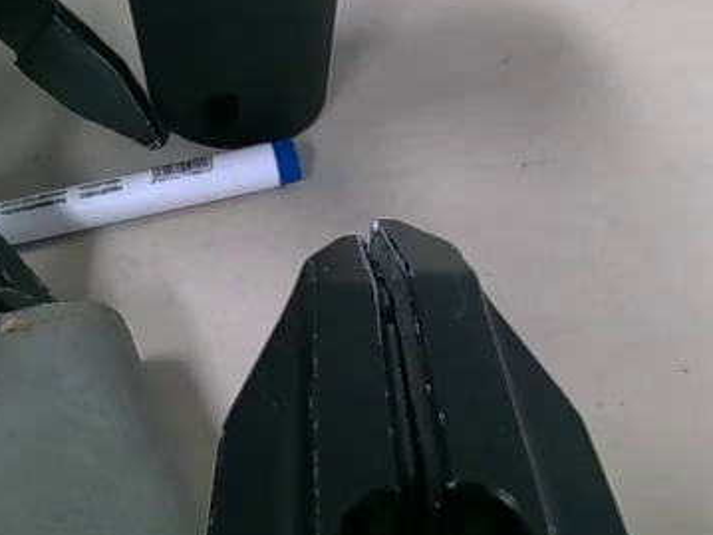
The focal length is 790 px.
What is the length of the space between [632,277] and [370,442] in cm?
16.2

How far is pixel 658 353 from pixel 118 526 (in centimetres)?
12.8

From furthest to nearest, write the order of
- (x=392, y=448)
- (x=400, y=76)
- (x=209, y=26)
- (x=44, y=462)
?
(x=400, y=76) → (x=209, y=26) → (x=44, y=462) → (x=392, y=448)

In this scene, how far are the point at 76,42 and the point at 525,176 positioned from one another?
0.141 m

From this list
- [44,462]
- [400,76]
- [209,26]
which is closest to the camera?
[44,462]

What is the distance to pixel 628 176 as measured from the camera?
0.232 metres

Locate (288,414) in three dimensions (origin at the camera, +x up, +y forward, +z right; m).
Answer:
(-0.012, 0.067, -0.006)

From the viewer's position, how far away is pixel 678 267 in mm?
211

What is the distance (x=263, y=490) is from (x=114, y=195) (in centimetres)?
17.9

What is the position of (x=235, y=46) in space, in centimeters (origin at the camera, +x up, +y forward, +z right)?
(6.2, 21.8, -3.4)

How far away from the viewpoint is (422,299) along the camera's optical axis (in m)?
0.076

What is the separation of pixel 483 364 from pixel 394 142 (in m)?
0.180

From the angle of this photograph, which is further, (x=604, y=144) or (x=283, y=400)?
(x=604, y=144)

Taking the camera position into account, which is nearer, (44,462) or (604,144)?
(44,462)

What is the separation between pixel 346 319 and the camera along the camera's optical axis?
0.075m

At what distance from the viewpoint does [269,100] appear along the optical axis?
23.5 centimetres

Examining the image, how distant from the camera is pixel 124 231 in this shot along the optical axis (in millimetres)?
225

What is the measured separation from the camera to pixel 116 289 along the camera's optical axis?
8.37 inches

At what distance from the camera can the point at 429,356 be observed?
7.0 cm

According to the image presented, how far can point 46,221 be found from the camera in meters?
0.222

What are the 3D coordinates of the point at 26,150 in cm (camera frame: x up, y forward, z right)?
(3.8, 24.8, -10.8)

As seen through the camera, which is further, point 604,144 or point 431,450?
point 604,144

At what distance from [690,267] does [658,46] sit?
0.095 meters
